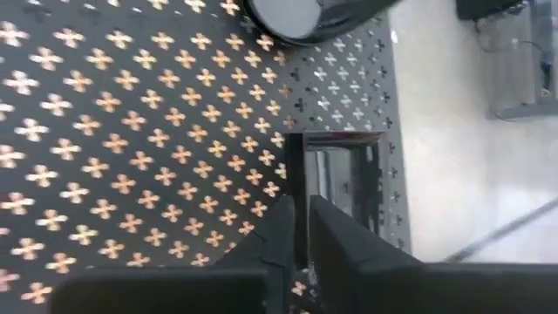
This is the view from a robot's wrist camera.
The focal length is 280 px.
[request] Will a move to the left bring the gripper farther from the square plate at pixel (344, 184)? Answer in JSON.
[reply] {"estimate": true}
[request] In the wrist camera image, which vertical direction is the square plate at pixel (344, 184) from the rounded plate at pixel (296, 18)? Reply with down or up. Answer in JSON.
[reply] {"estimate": "down"}
